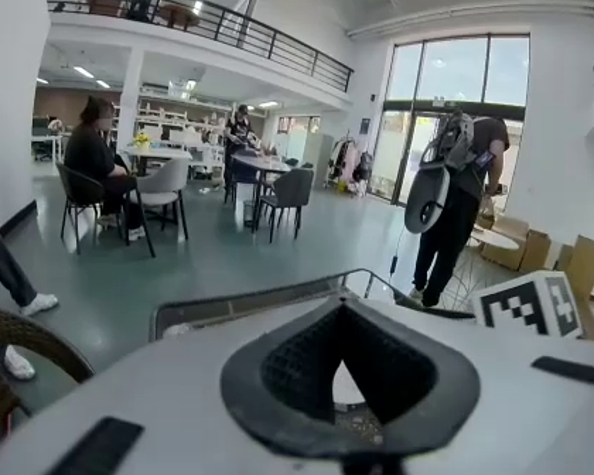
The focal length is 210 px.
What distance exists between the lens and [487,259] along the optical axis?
2379mm

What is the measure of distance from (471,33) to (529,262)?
477.9 cm

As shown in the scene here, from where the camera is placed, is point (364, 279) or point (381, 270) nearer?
point (364, 279)

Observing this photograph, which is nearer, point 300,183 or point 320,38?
point 300,183

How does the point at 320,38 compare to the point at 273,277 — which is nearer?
the point at 273,277

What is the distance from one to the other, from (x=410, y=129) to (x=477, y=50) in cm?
240.9

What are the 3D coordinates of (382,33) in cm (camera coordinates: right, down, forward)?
(196.3, -514.1, 358.0)

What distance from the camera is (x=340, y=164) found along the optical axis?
522.8 centimetres

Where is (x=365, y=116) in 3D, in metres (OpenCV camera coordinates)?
(1.743, -3.187, 4.833)

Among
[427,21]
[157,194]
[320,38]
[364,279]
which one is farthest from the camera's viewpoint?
[320,38]

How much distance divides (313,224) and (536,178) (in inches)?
152.95

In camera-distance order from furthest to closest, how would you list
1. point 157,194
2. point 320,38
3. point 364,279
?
1. point 320,38
2. point 157,194
3. point 364,279

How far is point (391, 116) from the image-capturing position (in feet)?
14.872

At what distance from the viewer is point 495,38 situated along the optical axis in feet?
6.316

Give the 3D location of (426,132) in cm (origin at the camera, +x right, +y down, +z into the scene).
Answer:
(292.1, -237.1, 389.0)

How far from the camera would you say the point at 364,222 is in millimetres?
3368

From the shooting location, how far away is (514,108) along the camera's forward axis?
7.145 ft

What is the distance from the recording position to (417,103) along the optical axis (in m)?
3.818

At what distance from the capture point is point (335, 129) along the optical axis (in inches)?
224.76

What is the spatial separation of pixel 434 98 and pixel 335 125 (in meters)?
2.957

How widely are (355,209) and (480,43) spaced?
4635mm

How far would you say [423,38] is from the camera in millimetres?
3169

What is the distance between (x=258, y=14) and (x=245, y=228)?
15.617ft
